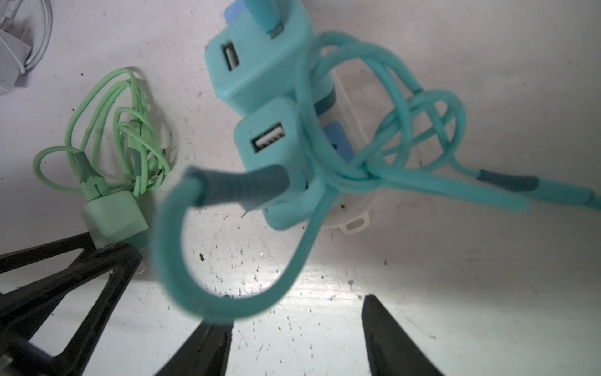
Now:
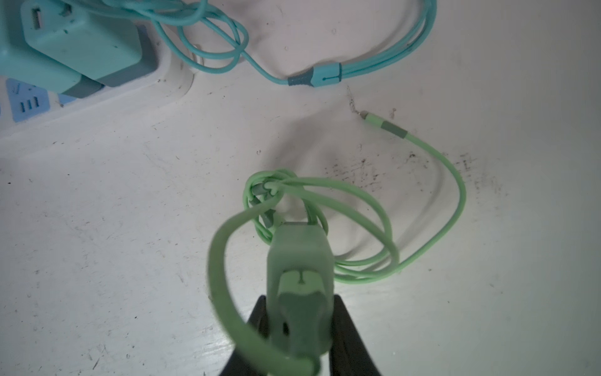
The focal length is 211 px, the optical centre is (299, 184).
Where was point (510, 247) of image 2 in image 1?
out of view
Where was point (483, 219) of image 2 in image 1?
out of view
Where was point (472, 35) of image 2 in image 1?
out of view
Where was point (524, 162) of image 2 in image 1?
out of view
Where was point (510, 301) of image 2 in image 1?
out of view
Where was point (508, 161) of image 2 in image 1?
out of view
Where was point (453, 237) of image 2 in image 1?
out of view
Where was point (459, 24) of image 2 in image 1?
out of view
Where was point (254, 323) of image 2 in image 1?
on the gripper
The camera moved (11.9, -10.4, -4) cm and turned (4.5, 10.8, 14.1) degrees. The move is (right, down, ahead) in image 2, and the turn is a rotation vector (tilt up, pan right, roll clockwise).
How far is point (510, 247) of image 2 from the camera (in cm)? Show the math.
Match in image 1: out of view, so can't triangulate
Depth ≈ 15.4 cm
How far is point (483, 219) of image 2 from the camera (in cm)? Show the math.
Match in image 1: out of view, so can't triangulate
Depth ≈ 15.6 cm
